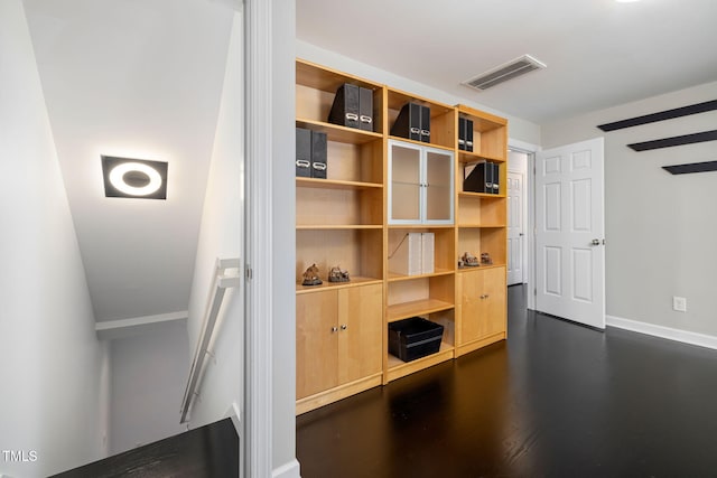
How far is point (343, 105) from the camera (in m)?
2.19
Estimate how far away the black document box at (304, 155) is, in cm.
200.2
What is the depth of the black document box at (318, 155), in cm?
205.5
